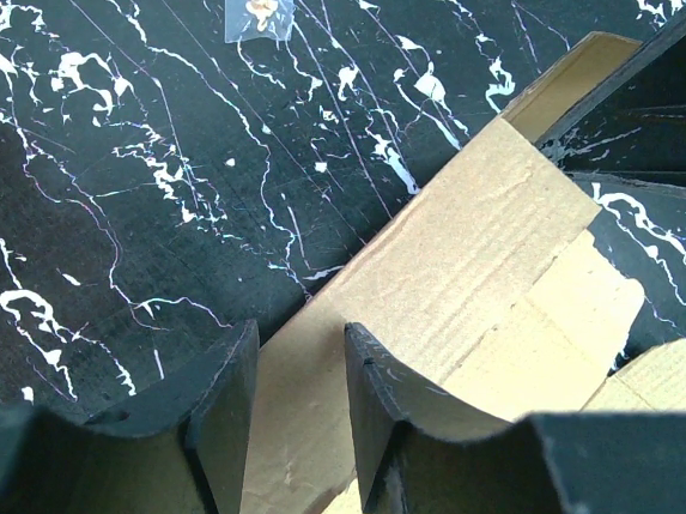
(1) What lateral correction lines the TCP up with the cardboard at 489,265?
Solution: right by 0.064 m
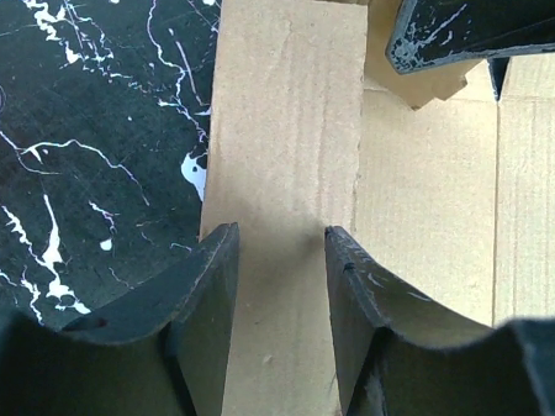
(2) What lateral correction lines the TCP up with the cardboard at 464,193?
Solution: right by 0.094 m
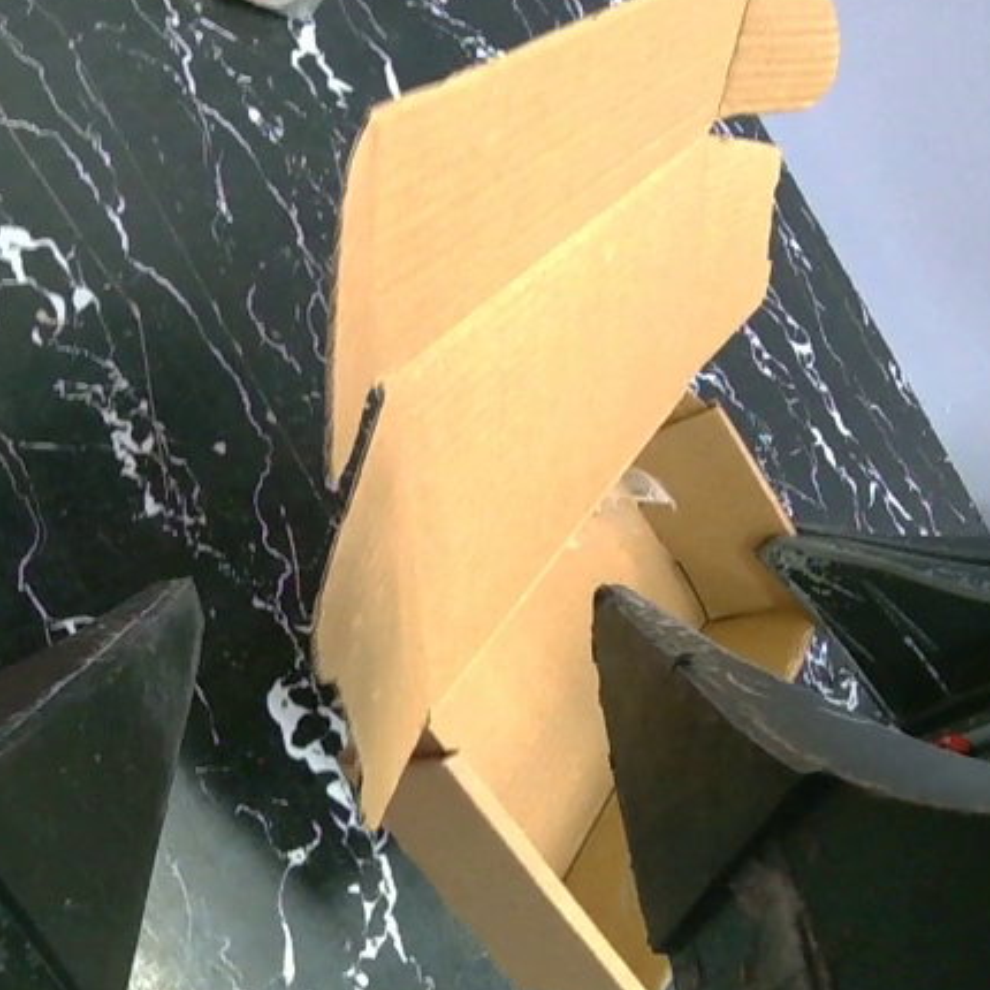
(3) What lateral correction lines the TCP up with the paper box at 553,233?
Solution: right by 0.035 m
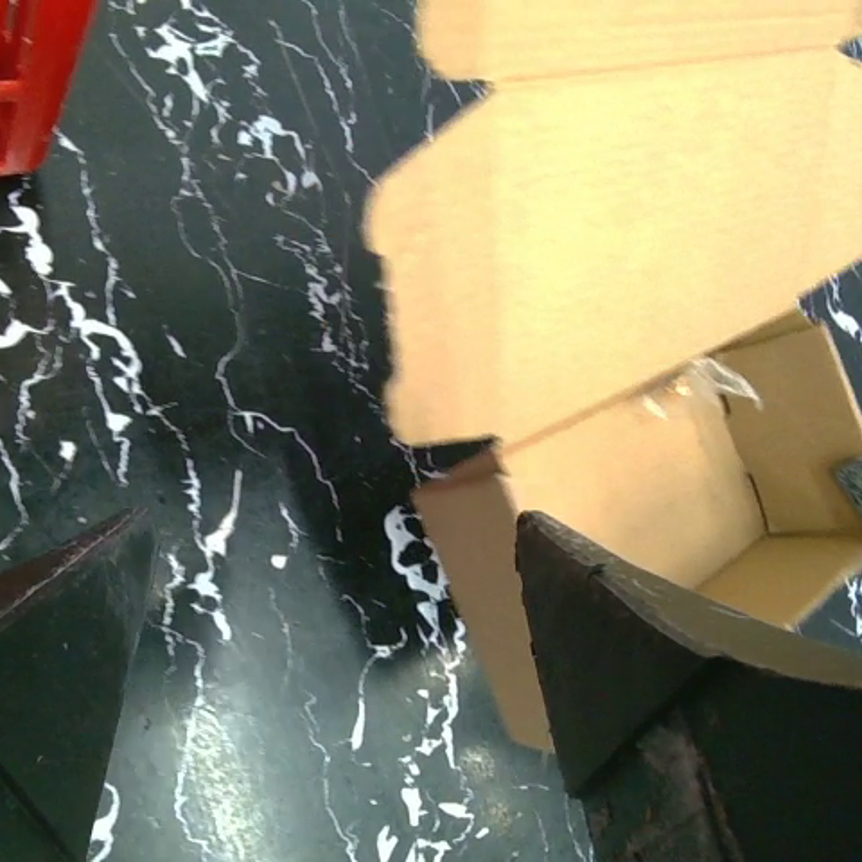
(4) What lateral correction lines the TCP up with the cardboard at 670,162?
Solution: right by 0.091 m
